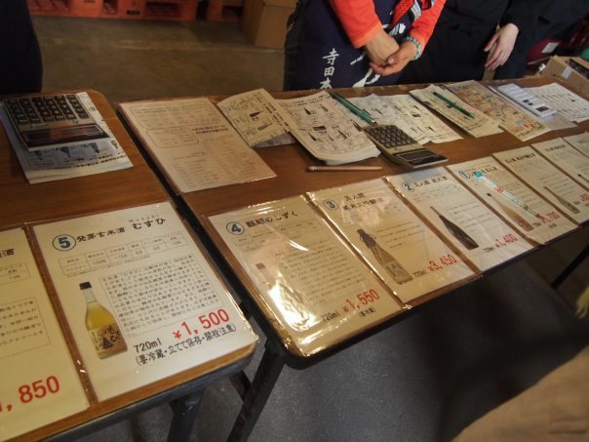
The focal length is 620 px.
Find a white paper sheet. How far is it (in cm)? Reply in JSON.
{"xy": [194, 142], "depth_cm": 115.7}
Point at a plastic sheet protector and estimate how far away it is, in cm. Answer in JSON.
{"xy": [139, 296], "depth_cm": 84.2}
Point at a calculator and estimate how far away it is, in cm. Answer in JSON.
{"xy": [402, 146], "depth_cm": 133.1}
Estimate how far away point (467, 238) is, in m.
1.169
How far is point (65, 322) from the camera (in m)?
0.793
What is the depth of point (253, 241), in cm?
99.8
